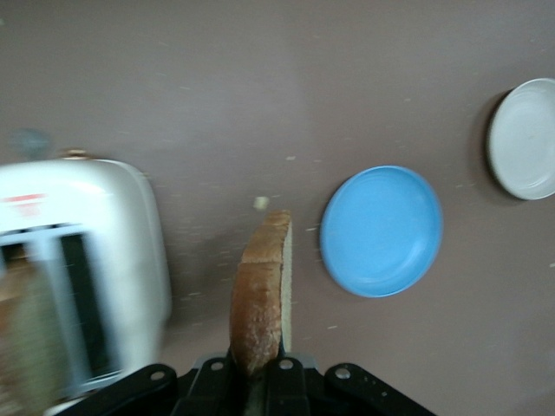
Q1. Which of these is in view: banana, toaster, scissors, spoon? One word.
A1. Toaster

Q2. At what distance from the camera does the spot at pixel (x=210, y=326) appear? Reply in plain English.
A2. Somewhere near 471 mm.

Q3. Give me the direct distance from the spot at pixel (x=84, y=86) to the spot at pixel (x=210, y=326). Reply in plain English.
A3. Around 347 mm.

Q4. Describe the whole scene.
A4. A black gripper at the bottom edge holds a slice of bread over a grey-brown surface scattered with crumbs. A white toaster with bread in one slot is on the left, slightly blurred. A blue plate is to the right of the held bread, and a white dish is partly cut off at the right edge.

Q5. What's the depth of the toaster at (x=83, y=269) in this frame? Reply in plain English.
A5. Looks like 288 mm.

Q6. If I'm looking through this camera, how far away is the spot at pixel (x=380, y=316)? Reply in plain English.
A6. Looks like 541 mm.

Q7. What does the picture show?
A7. A gripper holds a slice of bread above a table with a toaster and two round dishes.

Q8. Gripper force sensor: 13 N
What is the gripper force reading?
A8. 13 N

